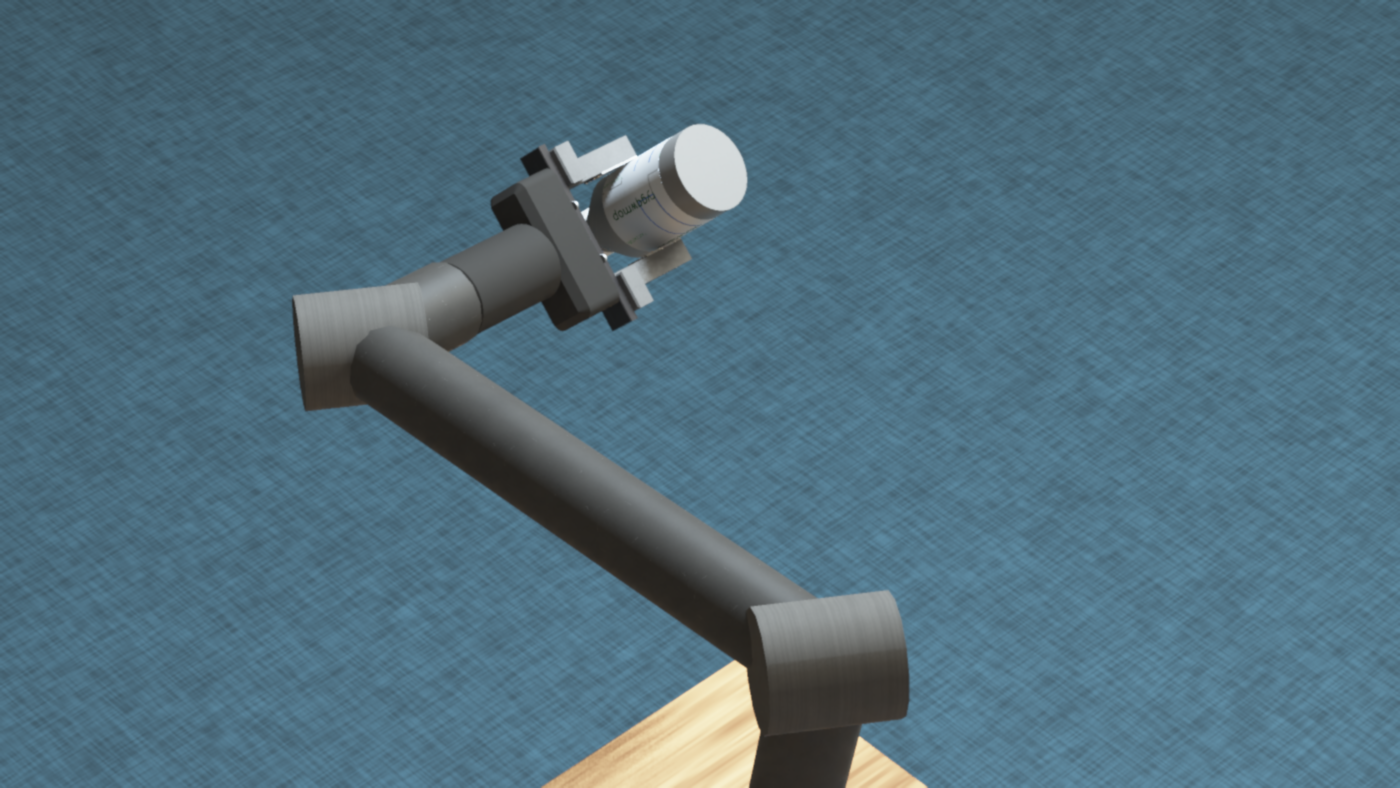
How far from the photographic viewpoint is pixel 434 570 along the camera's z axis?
3447 mm

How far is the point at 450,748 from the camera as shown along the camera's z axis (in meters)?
3.284

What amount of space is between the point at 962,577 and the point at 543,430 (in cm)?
148.5

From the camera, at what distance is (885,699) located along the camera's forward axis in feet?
6.104

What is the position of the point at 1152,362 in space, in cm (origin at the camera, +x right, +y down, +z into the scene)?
(42.3, -2.9, 367.9)

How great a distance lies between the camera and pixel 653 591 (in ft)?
6.340

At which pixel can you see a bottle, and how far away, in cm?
[666, 192], 223.5 cm

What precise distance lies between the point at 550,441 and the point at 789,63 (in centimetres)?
207.0

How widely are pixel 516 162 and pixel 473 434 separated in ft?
6.207

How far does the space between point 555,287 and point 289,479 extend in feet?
4.494

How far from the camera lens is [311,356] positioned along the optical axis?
2083 mm

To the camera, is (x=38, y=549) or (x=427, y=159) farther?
(x=427, y=159)

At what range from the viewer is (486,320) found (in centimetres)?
216.1

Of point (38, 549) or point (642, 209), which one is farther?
point (38, 549)

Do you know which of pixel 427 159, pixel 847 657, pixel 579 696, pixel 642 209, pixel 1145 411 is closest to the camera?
pixel 847 657

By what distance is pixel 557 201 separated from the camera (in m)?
2.217

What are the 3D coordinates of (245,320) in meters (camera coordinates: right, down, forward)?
(-0.428, -0.069, 3.703)

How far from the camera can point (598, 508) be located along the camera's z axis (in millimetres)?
1959
